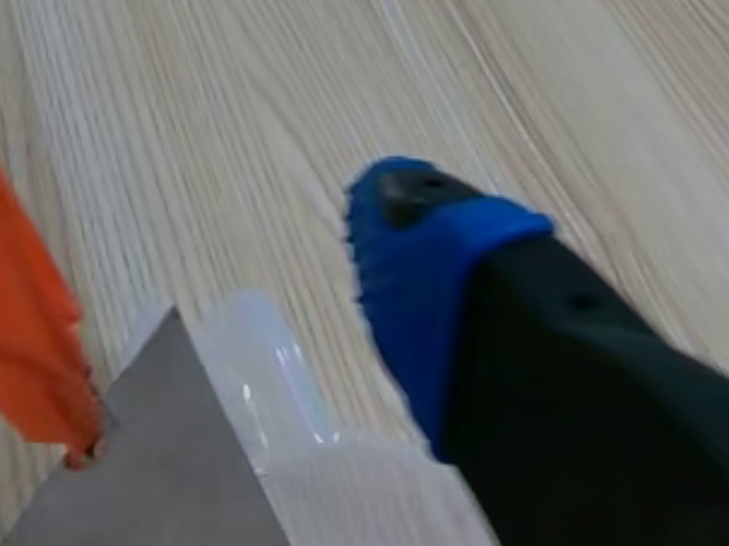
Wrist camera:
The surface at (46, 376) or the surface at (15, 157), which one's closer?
The surface at (46, 376)

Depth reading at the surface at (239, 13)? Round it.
35 centimeters

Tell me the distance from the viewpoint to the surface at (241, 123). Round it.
32 centimeters

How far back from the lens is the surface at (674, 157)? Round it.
38 centimeters

